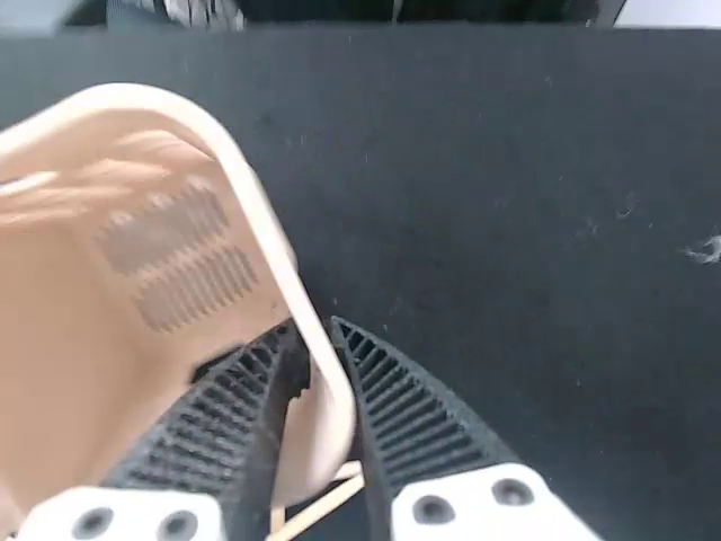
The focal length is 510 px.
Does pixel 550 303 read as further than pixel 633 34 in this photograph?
No

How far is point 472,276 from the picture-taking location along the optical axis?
263 millimetres

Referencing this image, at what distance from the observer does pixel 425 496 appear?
77 millimetres

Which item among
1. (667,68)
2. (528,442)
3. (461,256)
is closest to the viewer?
(528,442)

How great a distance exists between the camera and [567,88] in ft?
1.061

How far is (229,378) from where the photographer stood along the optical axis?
10.8 centimetres

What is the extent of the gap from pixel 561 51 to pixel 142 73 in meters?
0.281

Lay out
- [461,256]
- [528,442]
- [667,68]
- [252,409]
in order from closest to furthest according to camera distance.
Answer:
1. [252,409]
2. [528,442]
3. [461,256]
4. [667,68]

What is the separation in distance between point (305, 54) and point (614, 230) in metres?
0.226

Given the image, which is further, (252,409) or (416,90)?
(416,90)

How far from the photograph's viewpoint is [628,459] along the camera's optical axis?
0.710 feet

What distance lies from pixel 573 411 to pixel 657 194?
13.5cm

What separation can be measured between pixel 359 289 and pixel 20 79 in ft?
0.929

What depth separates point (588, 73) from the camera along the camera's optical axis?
328 millimetres

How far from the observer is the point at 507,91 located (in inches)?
12.78

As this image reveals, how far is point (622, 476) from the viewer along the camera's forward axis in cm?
21.3

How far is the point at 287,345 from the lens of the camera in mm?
121

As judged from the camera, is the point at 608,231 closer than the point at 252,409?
No

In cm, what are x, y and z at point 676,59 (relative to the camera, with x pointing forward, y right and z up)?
(33.1, 20.8, 13.2)

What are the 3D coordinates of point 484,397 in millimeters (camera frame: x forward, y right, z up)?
(233, 59, -61)

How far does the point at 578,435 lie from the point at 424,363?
7.2cm

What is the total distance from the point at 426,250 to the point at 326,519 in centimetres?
13.7

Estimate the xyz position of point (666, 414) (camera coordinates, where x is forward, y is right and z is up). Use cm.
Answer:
(22.5, 13.7, -6.6)
